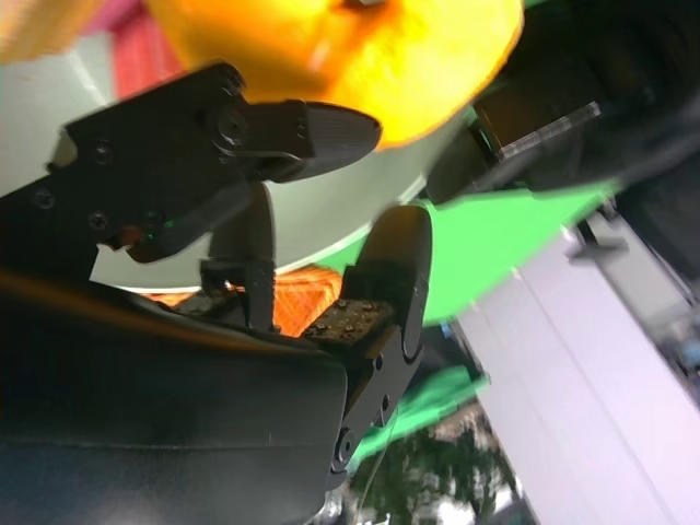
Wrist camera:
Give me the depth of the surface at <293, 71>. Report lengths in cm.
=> ~11.8cm
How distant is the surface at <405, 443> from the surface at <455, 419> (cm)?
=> ~118.1cm
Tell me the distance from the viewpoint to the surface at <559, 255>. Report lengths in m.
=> ~2.218m
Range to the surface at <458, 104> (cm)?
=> ~13.7cm
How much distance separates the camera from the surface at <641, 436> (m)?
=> ~1.927m
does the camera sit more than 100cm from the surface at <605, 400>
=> yes
